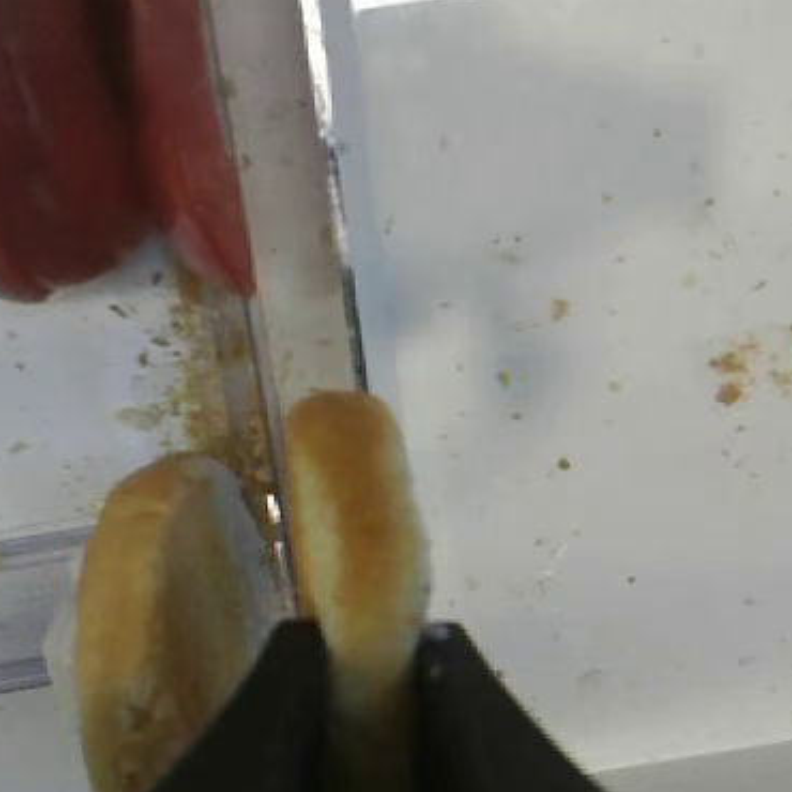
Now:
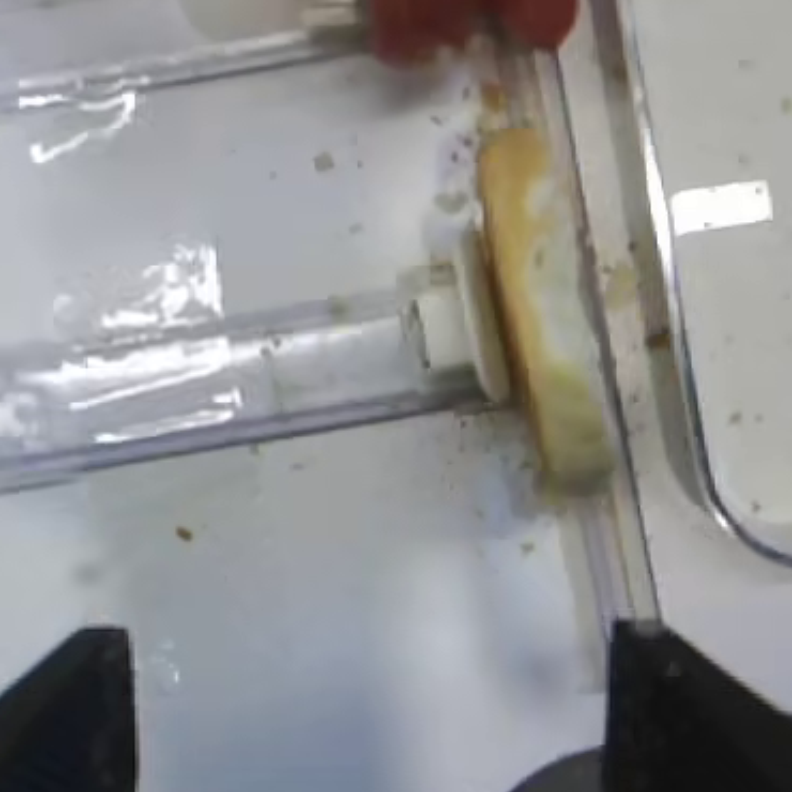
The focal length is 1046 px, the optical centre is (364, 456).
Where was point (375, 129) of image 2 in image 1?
[37, 321]
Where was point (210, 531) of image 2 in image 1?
out of view
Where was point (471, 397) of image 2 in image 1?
hidden
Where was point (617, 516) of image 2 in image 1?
hidden
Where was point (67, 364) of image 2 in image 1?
out of view
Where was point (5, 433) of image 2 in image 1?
out of view
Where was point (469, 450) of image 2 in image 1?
hidden
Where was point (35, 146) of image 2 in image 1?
out of view
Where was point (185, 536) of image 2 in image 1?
out of view
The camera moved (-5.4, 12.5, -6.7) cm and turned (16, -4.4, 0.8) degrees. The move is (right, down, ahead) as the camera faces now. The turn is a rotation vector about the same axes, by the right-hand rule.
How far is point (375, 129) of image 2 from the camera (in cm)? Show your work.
Same point in image 1: (37, 321)
Lens distortion: small
Without the rotation = (37, 321) rotated by (-16, 4.4, -0.8) degrees = (123, 619)
Disparity in y = 619 - 129 = 490 px
Pixels from centre = 619 - 456 = 163 px
Depth = (focal length × move down - pixels from centre × move ahead) / disparity = (1046 × 12.5 - 163 × (-6.7)) / 490 = (13075 - (-1092.1)) / 490 = 14167.1 / 490 = 28.9 cm
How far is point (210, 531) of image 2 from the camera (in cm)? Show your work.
Same point in image 1: out of view, so can't triangulate
Depth by eye ≈ 28.6 cm
